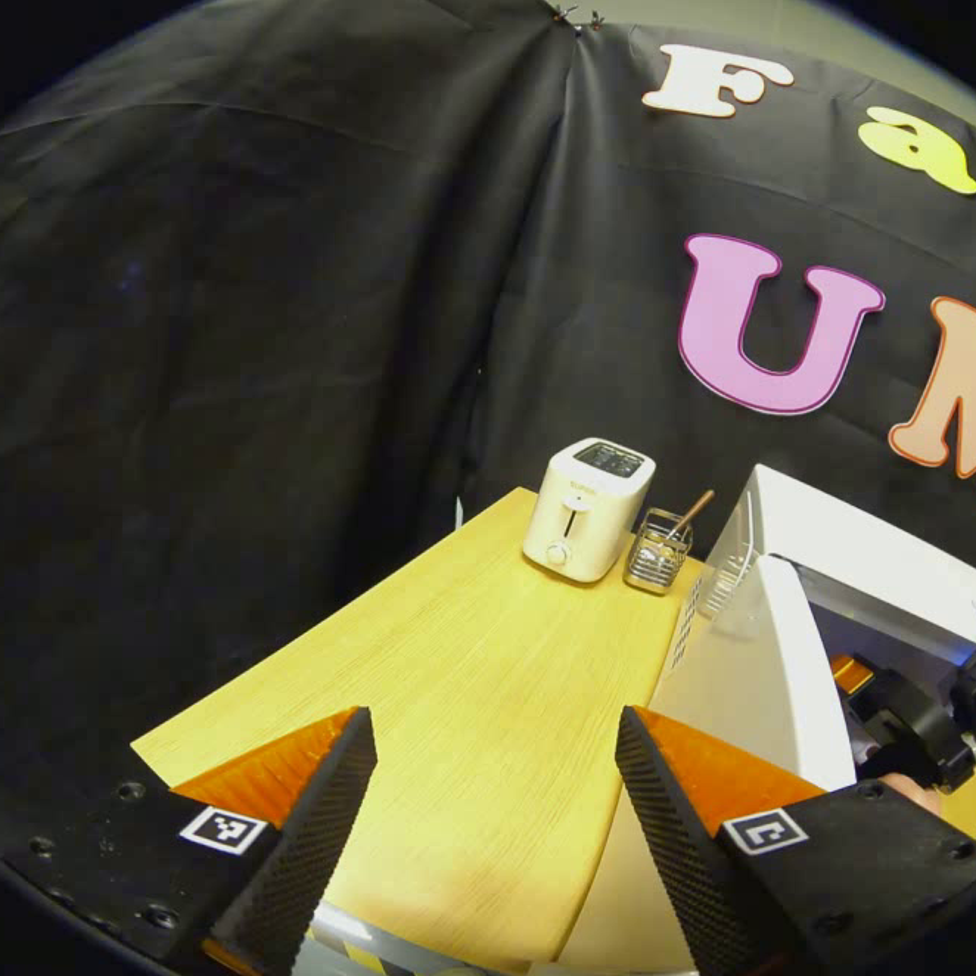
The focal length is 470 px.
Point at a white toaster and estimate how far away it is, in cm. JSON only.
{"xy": [594, 484], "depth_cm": 51.4}
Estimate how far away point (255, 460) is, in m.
0.479
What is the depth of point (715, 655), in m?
0.277
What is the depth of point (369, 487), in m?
0.700
